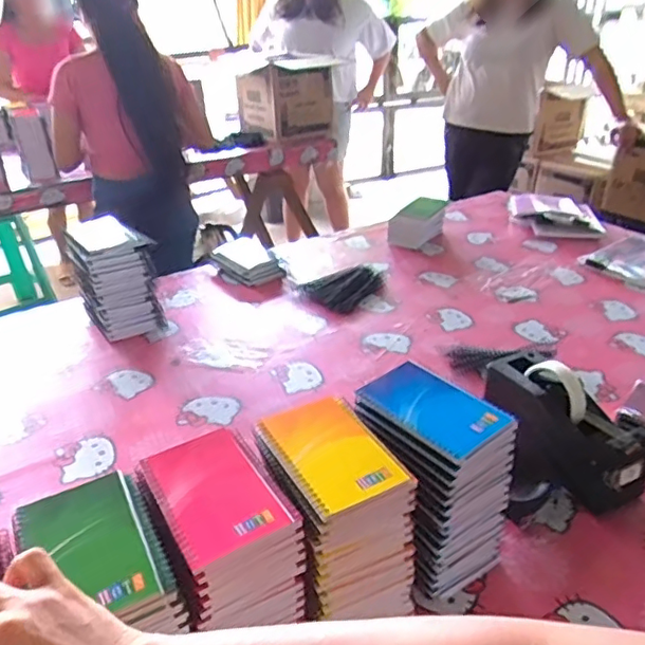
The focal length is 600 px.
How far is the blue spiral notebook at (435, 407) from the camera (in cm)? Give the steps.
Edges: (356, 392), (515, 422)
Physical span ≈ 15.5 cm
Span in the image = √((515 - 356)² + (422 - 392)²) = 162 px
Depth = focal length · physical span / span in the image = 600 · 15.5 / 162 = 57.4 cm
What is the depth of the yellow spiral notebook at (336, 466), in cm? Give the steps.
Edges: (258, 423), (415, 487)
Physical span ≈ 14.9 cm
Span in the image = √((415 - 258)² + (487 - 423)²) = 170 px
Depth = focal length · physical span / span in the image = 600 · 14.9 / 170 = 52.6 cm
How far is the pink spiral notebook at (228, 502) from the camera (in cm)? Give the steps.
Edges: (192, 439), (255, 564)
Physical span ≈ 11.4 cm
Span in the image = √((255 - 192)² + (564 - 439)²) = 140 px
Depth = focal length · physical span / span in the image = 600 · 11.4 / 140 = 48.9 cm
